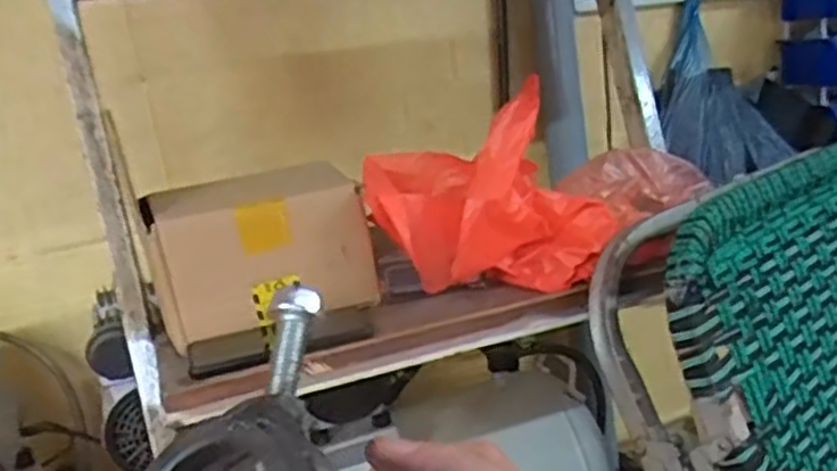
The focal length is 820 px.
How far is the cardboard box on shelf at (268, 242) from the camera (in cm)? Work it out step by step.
Edge pixels: (154, 278), (369, 229)
Real span ≈ 21.4 cm
Apparent span = √((369 - 154)² + (278 - 229)²) = 221 px
Depth = focal length × real span / apparent span = 820 × 21.4 / 221 = 79.4 cm
